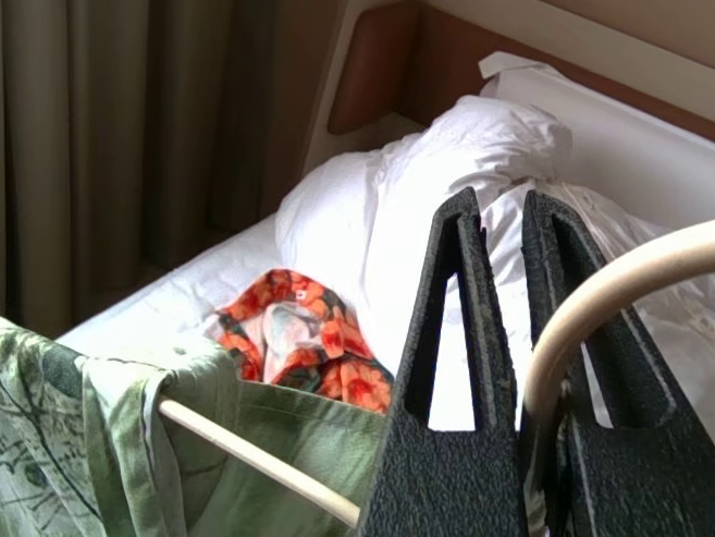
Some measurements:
Give me the range from the camera to the bunched white duvet at (429, 172). (Unit: m)
Answer: 1.17 m
Find the real distance, not the image one, between the orange patterned garment at (296, 334) and the headboard at (396, 64). (Unit: m)
Answer: 0.84 m
Can you tell how far the headboard at (396, 64) is from the camera? (Unit: m)
Answer: 1.71 m
Compute the depth of the surface at (242, 27) in camera coordinates. (Unit: m)
Answer: 2.11 m
which of the orange patterned garment at (296, 334) and the surface at (318, 59) does the camera see from farther away
Answer: the surface at (318, 59)
I'd like the distance from the camera to the surface at (184, 151). (Unit: m)
Answer: 2.13 m
